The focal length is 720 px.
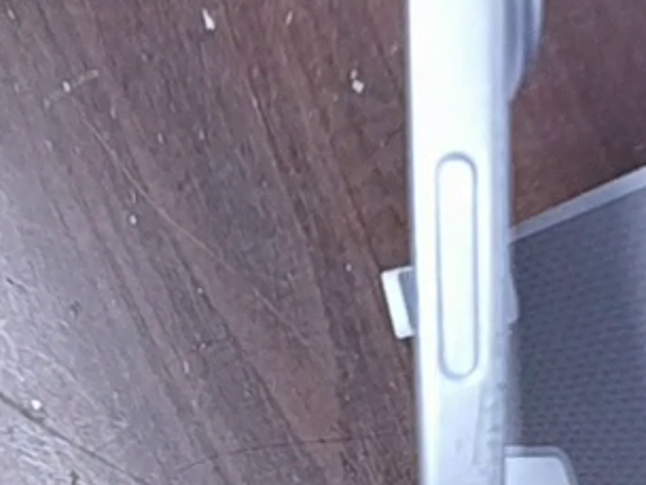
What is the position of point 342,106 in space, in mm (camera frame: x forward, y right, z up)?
(195, 5, 37)

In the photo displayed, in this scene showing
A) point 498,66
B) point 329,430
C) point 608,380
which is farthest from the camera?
point 329,430

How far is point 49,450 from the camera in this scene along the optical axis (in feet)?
0.610

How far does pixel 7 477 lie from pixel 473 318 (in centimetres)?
17.5

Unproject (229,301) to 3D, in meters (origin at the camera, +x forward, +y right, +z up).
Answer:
(0.189, -0.025, -0.015)

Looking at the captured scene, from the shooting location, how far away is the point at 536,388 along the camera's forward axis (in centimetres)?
14.4

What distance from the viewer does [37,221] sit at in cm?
19.5

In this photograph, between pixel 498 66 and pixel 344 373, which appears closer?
pixel 498 66

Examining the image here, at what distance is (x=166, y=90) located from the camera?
0.199 meters

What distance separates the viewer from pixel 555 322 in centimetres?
13.4

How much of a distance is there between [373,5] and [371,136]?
0.040 metres

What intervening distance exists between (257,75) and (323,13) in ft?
0.084

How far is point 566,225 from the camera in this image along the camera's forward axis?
126mm

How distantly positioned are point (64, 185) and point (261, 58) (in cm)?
6.5

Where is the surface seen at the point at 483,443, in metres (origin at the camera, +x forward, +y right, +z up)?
(0.059, 0.014, -0.017)

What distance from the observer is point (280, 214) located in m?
0.191

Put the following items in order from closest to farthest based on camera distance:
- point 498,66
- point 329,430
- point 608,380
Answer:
point 498,66 < point 608,380 < point 329,430

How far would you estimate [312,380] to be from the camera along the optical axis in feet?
0.605

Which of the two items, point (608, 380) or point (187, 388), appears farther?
point (187, 388)

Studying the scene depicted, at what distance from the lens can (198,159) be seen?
0.195m

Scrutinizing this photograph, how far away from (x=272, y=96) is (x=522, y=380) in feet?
0.335
